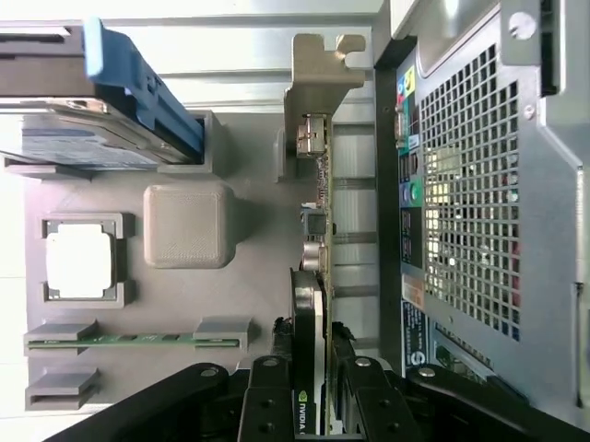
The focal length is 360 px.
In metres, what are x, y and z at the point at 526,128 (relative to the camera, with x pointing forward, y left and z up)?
(0.120, -0.078, 0.032)

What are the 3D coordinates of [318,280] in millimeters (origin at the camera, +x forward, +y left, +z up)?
(153, -10, -23)

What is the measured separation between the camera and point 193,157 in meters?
0.213

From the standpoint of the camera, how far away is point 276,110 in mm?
266

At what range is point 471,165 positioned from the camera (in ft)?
0.518

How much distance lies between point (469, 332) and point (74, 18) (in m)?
0.326

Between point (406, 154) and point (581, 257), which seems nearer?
point (581, 257)

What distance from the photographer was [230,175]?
0.260m

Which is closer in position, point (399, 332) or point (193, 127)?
point (193, 127)

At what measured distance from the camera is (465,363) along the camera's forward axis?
0.554 ft

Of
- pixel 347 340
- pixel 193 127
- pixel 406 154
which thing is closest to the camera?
pixel 347 340

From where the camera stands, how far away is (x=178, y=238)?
0.391 feet

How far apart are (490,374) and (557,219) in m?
0.072

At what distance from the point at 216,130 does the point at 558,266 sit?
7.51 inches

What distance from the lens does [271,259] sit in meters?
0.263

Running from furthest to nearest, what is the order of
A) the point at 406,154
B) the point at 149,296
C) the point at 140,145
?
the point at 149,296
the point at 406,154
the point at 140,145

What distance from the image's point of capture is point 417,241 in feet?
0.730

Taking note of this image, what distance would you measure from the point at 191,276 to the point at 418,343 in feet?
0.553

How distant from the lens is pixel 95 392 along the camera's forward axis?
25.4cm

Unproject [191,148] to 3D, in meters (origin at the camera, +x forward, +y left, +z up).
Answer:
(0.205, 0.058, 0.043)

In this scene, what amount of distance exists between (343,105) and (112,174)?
174 millimetres

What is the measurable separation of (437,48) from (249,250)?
0.563 feet

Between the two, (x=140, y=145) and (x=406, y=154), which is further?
(x=406, y=154)
